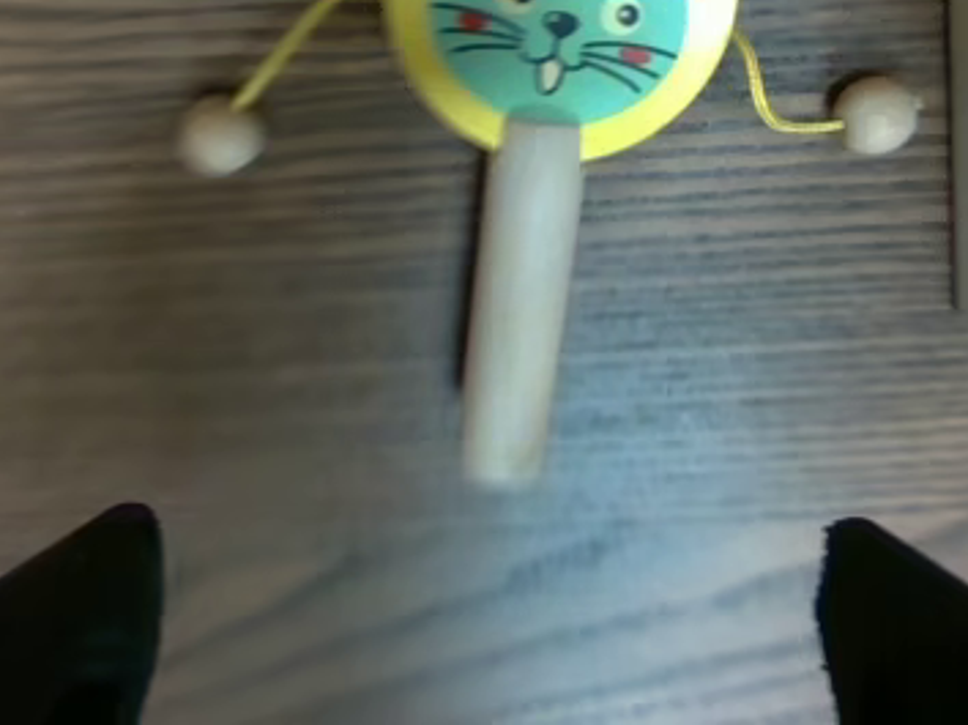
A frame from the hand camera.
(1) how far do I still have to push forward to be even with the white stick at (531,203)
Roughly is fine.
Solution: 2 in
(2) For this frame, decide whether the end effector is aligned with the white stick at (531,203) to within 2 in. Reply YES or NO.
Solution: YES
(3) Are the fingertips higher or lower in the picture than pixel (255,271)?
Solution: lower
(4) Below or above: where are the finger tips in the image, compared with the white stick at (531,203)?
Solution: below
